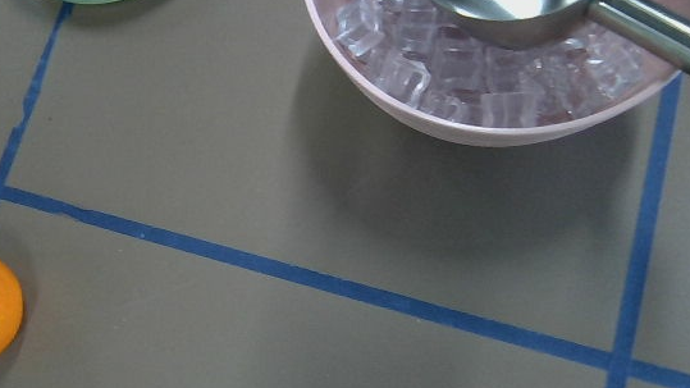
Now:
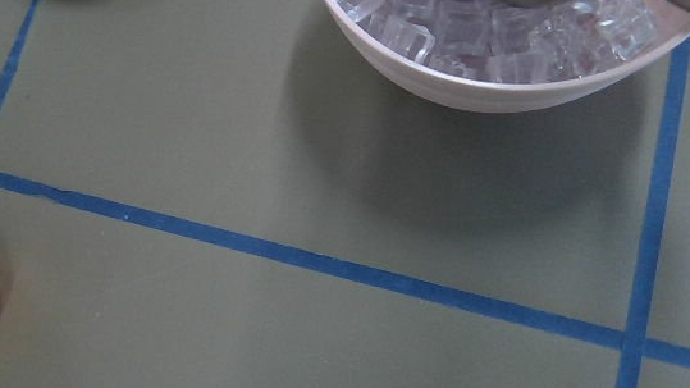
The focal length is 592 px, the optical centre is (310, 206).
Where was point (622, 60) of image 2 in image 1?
[609, 99]
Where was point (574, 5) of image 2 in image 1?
[564, 42]
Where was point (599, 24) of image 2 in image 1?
[588, 62]
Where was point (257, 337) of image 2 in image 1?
[265, 351]
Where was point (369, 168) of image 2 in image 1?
[371, 192]
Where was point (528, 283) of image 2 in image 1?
[520, 305]
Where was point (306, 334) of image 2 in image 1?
[310, 350]
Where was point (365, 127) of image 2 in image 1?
[368, 153]
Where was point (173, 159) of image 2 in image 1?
[187, 181]
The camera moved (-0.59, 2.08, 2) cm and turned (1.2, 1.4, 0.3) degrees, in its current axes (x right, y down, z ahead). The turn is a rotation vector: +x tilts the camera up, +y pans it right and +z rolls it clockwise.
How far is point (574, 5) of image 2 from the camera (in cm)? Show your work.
Same point in image 1: (564, 42)
Lens distortion: small
Corrected for the turn = (564, 42) rotated by (-1.2, -1.4, -0.3) degrees = (545, 56)
Shift in y = 56 − 5 = 51 px
Pixels from centre = 56 − 206 = -150 px
Depth = (focal length × move down − pixels from centre × move ahead) ÷ shift = (592 × 2.08 − (-150) × 2) ÷ 51 = (1231.36 − (-300)) ÷ 51 = 1531.36 ÷ 51 = 30.0 cm
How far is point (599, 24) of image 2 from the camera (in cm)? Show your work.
Same point in image 1: (588, 62)
Lens distortion: small
Corrected for the turn = (588, 62) rotated by (-1.2, -1.4, -0.3) degrees = (569, 75)
Shift in y = 75 − 24 = 51 px
Pixels from centre = 75 − 206 = -131 px
Depth = (focal length × move down − pixels from centre × move ahead) ÷ shift = (592 × 2.08 − (-131) × 2) ÷ 51 = (1231.36 − (-262)) ÷ 51 = 1493.36 ÷ 51 = 29.3 cm
